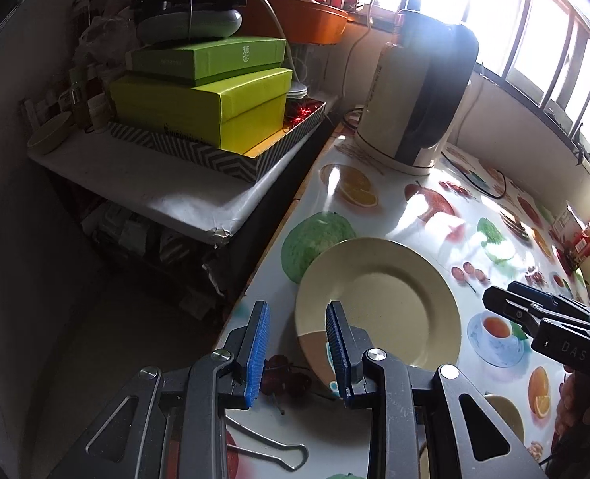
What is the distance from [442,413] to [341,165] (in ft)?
0.992

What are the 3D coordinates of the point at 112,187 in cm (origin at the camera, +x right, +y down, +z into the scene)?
(-24.1, -7.1, 25.2)

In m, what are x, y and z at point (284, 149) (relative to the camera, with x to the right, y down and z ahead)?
(-0.014, -0.116, 0.301)

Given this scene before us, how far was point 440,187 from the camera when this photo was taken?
32.4cm

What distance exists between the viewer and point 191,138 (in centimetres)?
26.2

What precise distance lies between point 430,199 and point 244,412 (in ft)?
1.073

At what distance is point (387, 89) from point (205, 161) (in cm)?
25.4

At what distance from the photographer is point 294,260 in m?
0.211

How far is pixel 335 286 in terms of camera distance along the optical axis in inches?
7.43

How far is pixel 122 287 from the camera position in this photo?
0.781m

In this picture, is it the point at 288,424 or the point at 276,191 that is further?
the point at 276,191

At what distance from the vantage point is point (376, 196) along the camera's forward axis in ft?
0.919

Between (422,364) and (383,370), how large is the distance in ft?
0.414

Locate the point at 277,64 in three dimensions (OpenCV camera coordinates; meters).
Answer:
(-0.024, -0.244, 0.276)

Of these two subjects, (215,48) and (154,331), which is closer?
(215,48)

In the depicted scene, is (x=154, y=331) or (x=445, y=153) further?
(x=154, y=331)

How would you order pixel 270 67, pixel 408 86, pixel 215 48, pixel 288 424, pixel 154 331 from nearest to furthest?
pixel 288 424 < pixel 215 48 < pixel 408 86 < pixel 270 67 < pixel 154 331

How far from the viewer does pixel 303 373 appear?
0.511ft

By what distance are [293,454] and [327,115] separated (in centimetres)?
53.1

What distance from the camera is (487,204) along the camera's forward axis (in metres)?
0.327

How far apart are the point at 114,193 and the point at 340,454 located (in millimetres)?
362

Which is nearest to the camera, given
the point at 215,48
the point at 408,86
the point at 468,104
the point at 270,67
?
the point at 215,48

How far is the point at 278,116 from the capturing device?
0.324 meters
